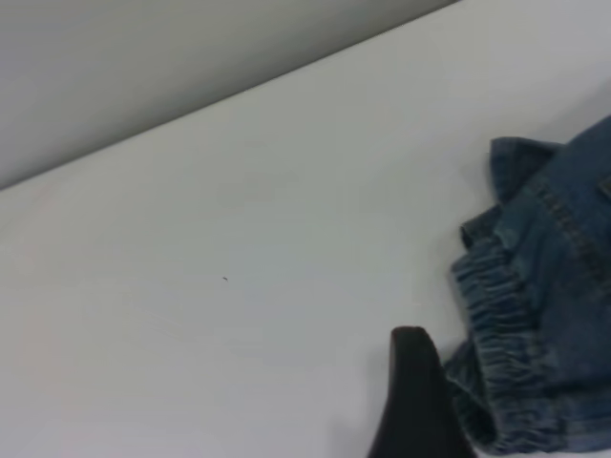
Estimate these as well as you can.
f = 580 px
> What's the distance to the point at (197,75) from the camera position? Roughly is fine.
Roughly 55 centimetres.
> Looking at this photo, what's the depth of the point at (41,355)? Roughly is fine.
Roughly 51 centimetres.
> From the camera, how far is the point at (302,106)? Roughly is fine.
Roughly 52 centimetres.
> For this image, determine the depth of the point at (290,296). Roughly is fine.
Roughly 46 centimetres.
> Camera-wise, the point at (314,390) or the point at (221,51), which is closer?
The point at (314,390).
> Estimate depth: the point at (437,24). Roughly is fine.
Roughly 51 centimetres.
